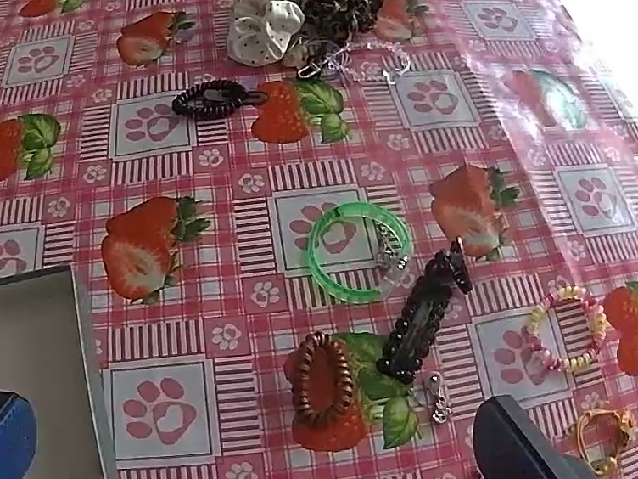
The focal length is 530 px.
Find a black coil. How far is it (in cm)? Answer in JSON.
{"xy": [211, 101], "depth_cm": 46.4}
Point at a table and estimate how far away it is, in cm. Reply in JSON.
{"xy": [542, 140], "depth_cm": 44.6}
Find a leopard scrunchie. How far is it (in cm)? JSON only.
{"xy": [338, 2], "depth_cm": 49.1}
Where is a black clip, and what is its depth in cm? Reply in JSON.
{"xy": [422, 317], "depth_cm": 36.2}
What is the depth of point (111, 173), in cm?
44.2
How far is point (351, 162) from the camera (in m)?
0.438
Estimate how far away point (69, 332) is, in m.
0.370
